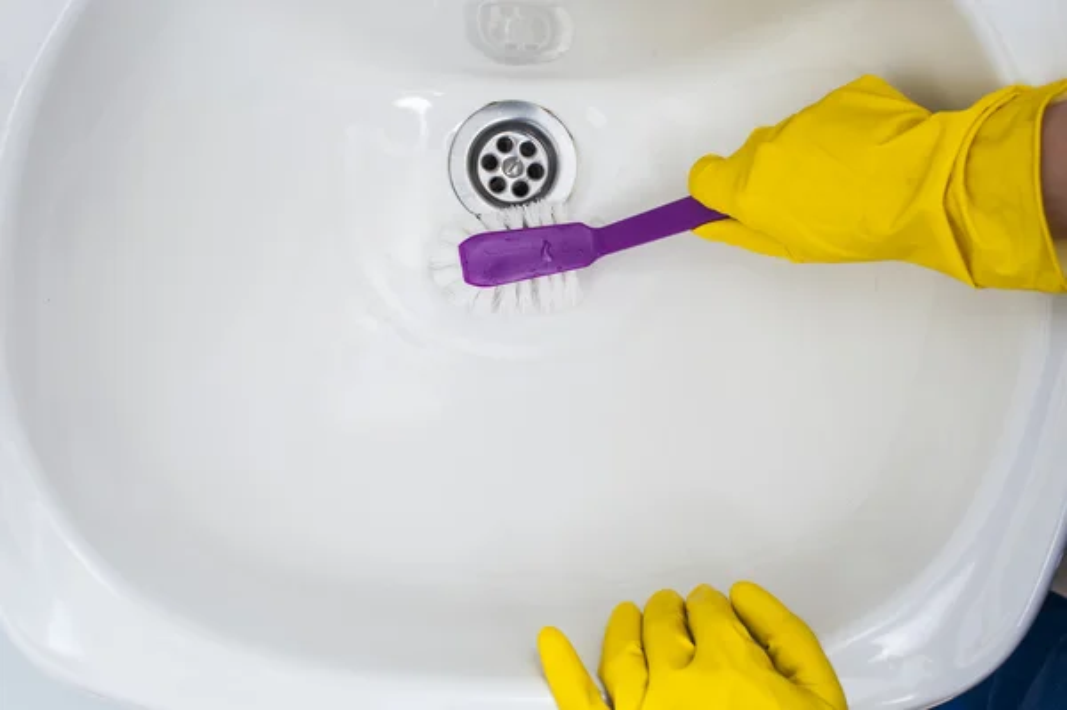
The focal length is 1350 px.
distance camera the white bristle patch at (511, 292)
Maybe 73 centimetres.
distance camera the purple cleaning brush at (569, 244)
Maybe 71 centimetres.
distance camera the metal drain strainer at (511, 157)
Maybe 74 centimetres.
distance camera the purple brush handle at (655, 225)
Maybe 70 centimetres.
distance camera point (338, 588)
Maybe 63 centimetres.
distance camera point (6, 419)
Maybe 59 centimetres.
